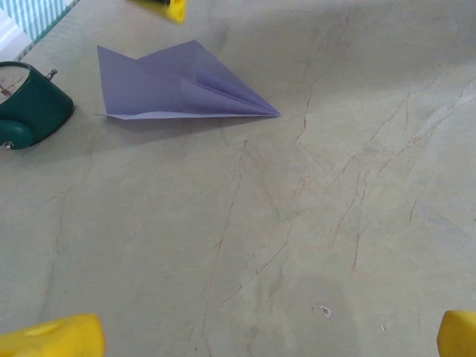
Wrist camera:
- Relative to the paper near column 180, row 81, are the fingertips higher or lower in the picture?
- In the picture, the fingertips appear lower than the paper near column 180, row 81.
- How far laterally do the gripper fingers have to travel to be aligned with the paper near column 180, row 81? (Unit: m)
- From here, 0.08 meters left.
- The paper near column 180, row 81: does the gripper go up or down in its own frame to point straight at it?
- Move up.
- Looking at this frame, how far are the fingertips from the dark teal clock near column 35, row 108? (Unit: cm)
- It measures 38 centimeters.
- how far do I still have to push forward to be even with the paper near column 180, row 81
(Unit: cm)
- Approx. 26 centimeters.
